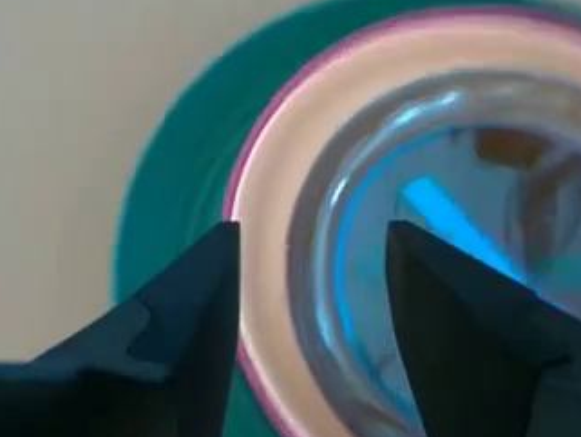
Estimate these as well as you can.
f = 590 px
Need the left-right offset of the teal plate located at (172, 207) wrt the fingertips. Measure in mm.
left 45
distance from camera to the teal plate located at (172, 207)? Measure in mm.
239
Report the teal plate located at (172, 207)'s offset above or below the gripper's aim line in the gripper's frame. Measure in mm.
down 51
